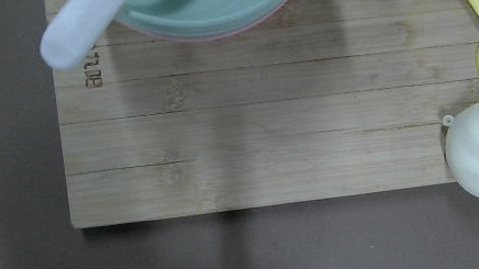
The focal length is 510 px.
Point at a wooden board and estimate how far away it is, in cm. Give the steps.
Position in the image: (321, 103)
Edge pixels: (91, 60), (473, 13)
Apparent size = √((473 - 91)² + (60 - 13)²) = 385 px
Real size ≈ 24.0 cm
Depth = focal length · real size / apparent size = 510 · 24.0 / 385 = 31.8 cm
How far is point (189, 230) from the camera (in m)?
0.321
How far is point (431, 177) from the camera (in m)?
0.322
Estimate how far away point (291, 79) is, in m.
0.317
